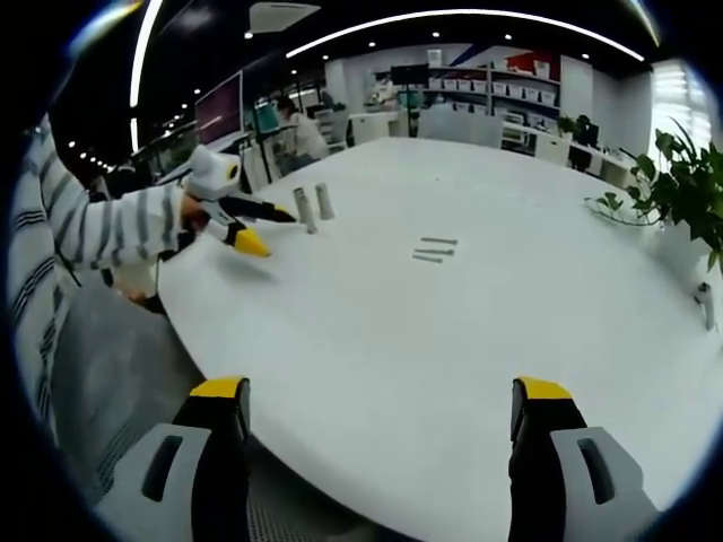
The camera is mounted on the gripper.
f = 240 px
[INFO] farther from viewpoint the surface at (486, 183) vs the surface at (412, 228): the surface at (486, 183)
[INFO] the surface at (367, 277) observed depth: 0.29 m
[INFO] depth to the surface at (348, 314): 0.25 m
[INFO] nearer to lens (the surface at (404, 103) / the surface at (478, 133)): the surface at (478, 133)
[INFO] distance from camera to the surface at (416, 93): 3.18 m
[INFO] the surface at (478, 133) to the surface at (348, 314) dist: 1.08 m
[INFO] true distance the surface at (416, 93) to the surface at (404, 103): 0.38 m
